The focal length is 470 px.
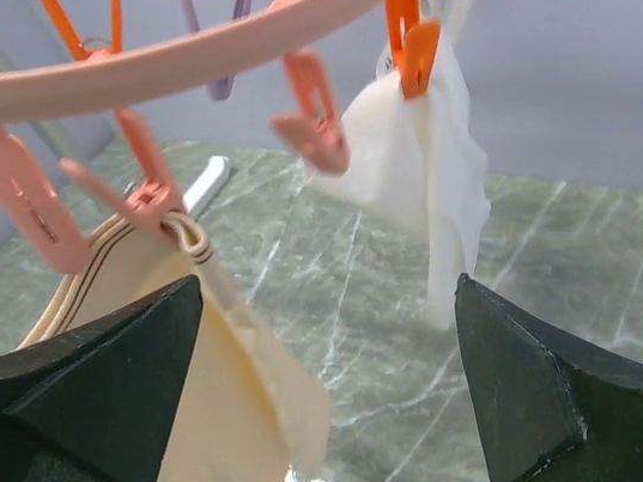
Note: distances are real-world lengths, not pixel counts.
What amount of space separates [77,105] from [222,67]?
0.046 metres

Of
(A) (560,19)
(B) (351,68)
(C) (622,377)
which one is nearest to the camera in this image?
(C) (622,377)

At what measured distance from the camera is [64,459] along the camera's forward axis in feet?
0.265

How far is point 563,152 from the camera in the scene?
526mm

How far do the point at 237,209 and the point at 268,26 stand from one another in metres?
0.536

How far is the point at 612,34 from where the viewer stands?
16.31 inches

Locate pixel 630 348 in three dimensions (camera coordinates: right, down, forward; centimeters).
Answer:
(27.4, 9.6, 40.5)

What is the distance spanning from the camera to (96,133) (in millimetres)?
887

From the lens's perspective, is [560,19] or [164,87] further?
[560,19]

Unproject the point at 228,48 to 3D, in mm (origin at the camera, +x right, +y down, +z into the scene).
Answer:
(-28, -58, 142)

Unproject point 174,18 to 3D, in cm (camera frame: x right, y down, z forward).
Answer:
(-20.0, -30.3, 63.8)

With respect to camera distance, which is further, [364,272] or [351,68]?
[351,68]

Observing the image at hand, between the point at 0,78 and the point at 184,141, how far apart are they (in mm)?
707

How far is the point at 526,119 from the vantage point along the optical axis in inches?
20.35

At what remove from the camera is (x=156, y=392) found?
0.386 feet

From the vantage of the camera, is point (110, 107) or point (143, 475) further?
point (110, 107)

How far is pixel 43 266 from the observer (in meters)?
0.701

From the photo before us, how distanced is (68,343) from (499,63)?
1.654 ft

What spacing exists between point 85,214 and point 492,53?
0.639 m

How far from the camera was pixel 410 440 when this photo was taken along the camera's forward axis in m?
0.407

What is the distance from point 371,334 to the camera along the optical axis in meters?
0.484

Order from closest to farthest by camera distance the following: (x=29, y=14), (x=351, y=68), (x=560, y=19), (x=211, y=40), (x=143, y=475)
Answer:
(x=143, y=475) → (x=211, y=40) → (x=560, y=19) → (x=351, y=68) → (x=29, y=14)

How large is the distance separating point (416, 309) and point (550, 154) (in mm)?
246
